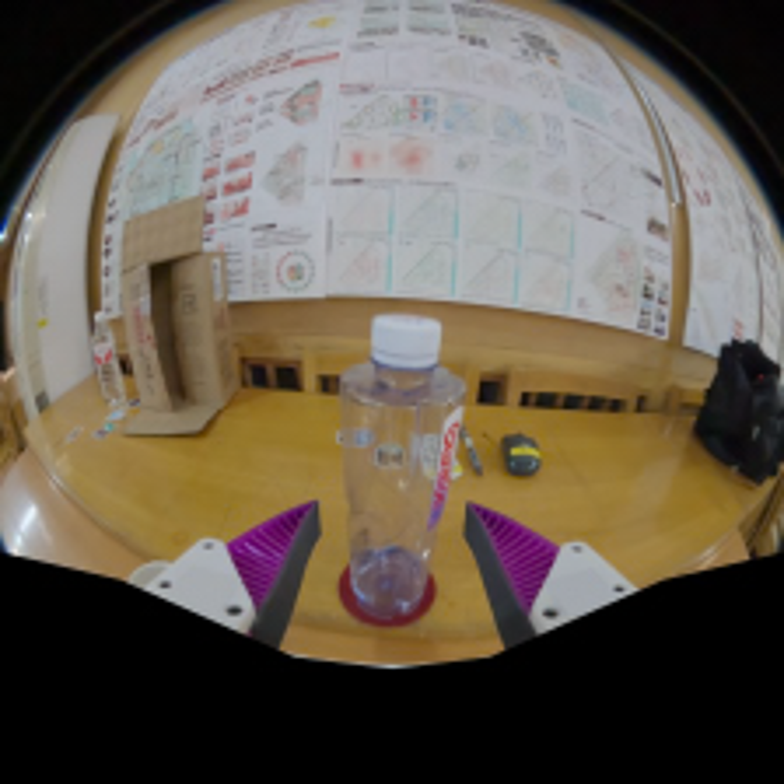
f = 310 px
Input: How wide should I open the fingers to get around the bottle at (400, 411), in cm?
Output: 5.4 cm.
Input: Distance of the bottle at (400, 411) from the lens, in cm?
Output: 13.0 cm.
